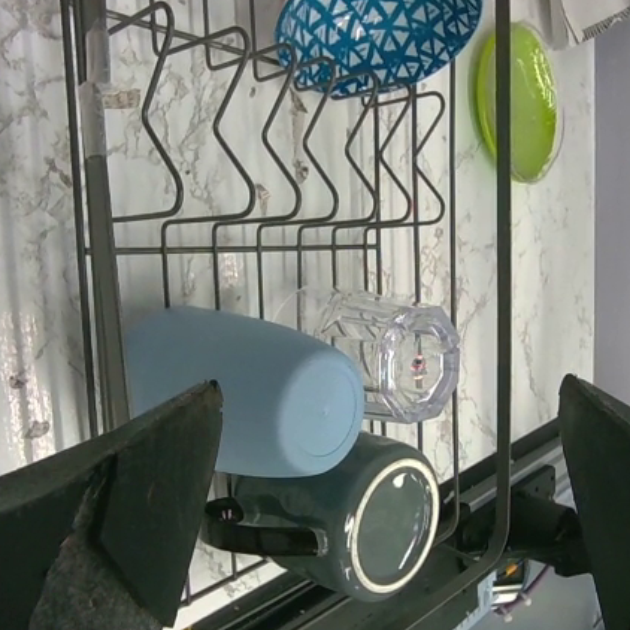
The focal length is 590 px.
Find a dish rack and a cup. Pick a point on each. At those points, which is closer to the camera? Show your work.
Dish rack: at (294, 209), depth ≈ 38.1 cm
Cup: at (291, 388), depth ≈ 22.8 cm
Comparison: 22.8 < 38.1
Answer: cup
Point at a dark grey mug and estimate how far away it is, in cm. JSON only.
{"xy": [351, 527], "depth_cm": 28.6}
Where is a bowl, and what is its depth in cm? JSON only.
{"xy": [391, 20], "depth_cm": 35.9}
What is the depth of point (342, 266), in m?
0.425
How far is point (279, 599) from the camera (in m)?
0.398
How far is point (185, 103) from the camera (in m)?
0.324
